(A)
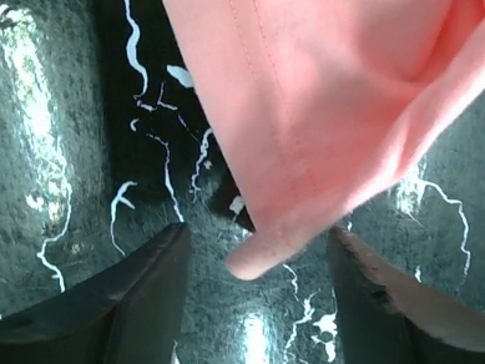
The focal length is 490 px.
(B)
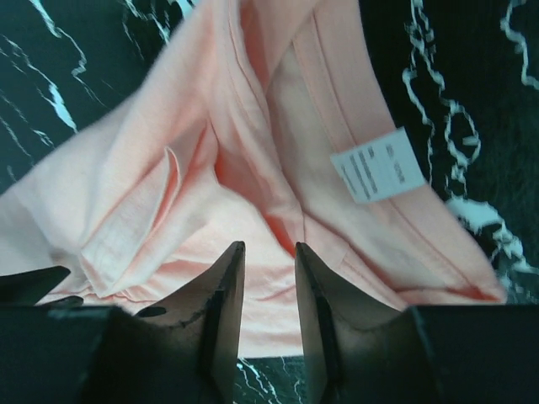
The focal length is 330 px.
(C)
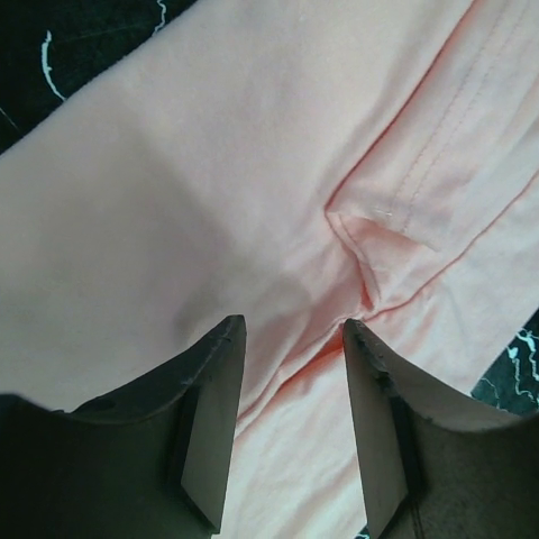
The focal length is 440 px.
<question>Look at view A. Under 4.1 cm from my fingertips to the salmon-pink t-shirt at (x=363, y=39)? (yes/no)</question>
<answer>No.</answer>
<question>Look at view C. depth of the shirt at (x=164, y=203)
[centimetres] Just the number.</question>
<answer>13.4</answer>
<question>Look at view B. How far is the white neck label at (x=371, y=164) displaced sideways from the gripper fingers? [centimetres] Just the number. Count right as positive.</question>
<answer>+4.3</answer>
